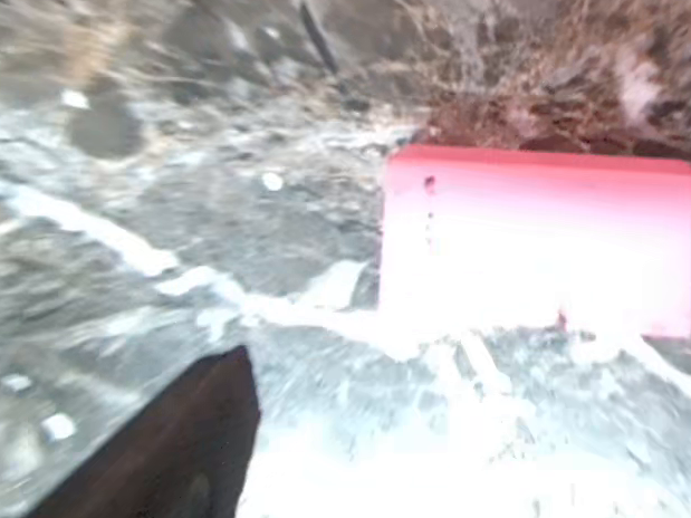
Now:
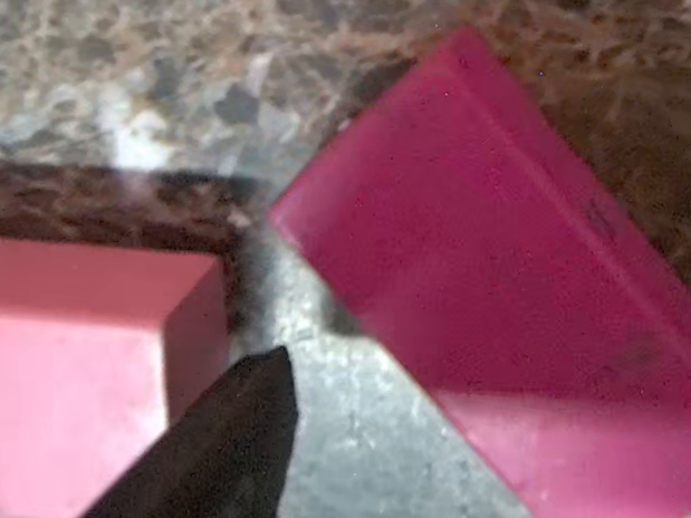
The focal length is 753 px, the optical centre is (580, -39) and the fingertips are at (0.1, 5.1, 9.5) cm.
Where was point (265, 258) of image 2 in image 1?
out of view
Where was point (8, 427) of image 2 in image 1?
[589, 256]
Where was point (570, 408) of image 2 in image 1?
out of view
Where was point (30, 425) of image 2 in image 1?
[604, 255]
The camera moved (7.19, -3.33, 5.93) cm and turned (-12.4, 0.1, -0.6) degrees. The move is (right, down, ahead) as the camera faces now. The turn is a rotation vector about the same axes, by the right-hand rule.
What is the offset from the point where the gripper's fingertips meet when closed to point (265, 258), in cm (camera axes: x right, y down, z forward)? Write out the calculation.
In image 1: out of view, so can't triangulate
Estimated depth ~ 10.4 cm
Right of the camera ~ -4.4 cm
Down from the camera ~ 3.8 cm
Offset = (right, down, depth) - fingertips = (-4.4, 3.8, 10.4) - (0.1, 5.1, 9.5) = (-4.5, -1.3, 0.9) cm
Between the fingers? maybe
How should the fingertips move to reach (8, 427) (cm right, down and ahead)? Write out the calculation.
In image 1: (589, 256)
Lens distortion: small
Without the rotation = (589, 256) rotated by (12.4, -0.1, 0.6) degrees = (585, 80)
Disparity in x = 585 - 8 = 577 px
Pixels from centre = 585 - 580 = 5 px
Depth = (focal length * move right - pixels from centre * move ahead) / disparity = (753 * 7.19 - 5 * 5.93) / 577 = (5414.07 - 29.65) / 577 = 5384.42 / 577 = 9.3 cm
Right of the camera ~ -7.1 cm
Down from the camera ~ 5.4 cm
Offset = (right, down, depth) - fingertips = (-7.1, 5.4, 9.3) - (0.1, 5.1, 9.5) = (-7.2, 0.3, -0.2) cm
Between the fingers? no
